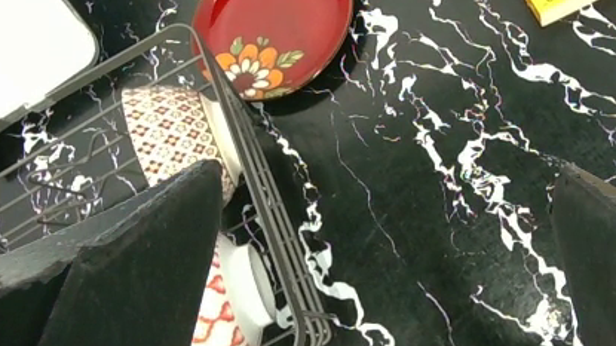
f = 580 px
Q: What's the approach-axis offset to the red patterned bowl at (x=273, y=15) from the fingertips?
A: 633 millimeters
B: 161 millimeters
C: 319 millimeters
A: C: 319 millimeters
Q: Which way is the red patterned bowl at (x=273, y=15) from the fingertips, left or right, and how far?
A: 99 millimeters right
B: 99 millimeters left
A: B: 99 millimeters left
